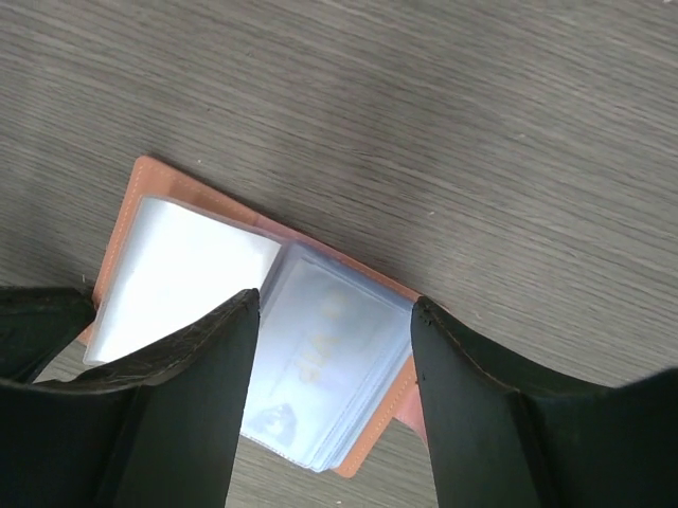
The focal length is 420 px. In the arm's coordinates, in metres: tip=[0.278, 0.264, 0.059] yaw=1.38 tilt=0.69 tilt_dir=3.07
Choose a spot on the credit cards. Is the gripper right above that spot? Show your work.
Credit cards: pixel (318, 365)
Going straight down, the gripper lands at: (341, 281)
Error right in the picture ≈ -0.010 m
Error up in the picture ≈ -0.040 m
Picture right, in the arm's axes = (cos(yaw), sin(yaw)) = (cos(1.38), sin(1.38)) = (0.190, 0.982)
Picture up, in the arm's axes = (-sin(yaw), cos(yaw)) = (-0.982, 0.190)
Move = error right × picture right + error up × picture up = -0.010 × (0.190, 0.982) + (-0.040) × (-0.982, 0.190) = (0.037, -0.017) m
New position = tip + move = (0.278, 0.264) + (0.037, -0.017) = (0.315, 0.247) m
Distance to move = √(0.037² + (-0.017)²) = 0.041 m
Lined up (within 0.02 m)? 0.041 ≥ 0.02, so no
